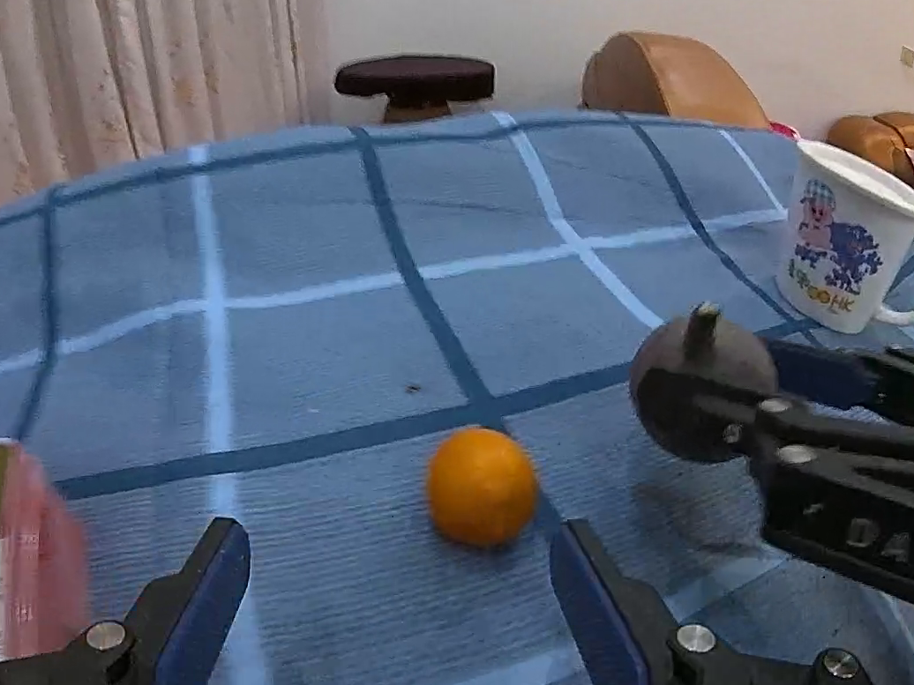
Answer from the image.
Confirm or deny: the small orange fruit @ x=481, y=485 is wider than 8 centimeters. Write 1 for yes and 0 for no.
0
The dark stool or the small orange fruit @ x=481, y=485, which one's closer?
the small orange fruit
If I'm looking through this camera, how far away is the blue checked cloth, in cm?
25.4 centimeters
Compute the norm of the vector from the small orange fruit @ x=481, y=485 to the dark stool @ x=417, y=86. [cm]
192.9 centimeters
